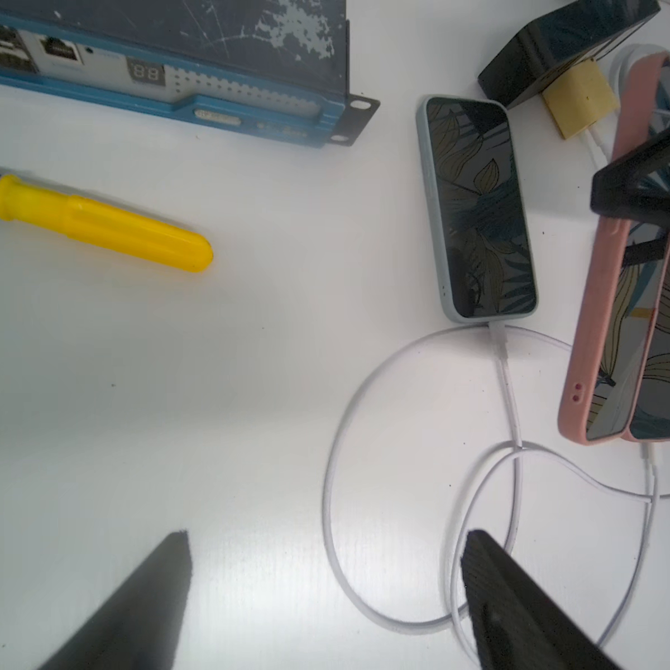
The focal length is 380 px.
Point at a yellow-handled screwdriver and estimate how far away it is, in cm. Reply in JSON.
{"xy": [93, 221], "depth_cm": 17.4}
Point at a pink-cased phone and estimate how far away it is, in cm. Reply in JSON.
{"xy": [636, 101], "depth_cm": 14.4}
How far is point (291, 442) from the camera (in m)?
0.207
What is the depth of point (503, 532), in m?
0.244
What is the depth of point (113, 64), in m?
0.176
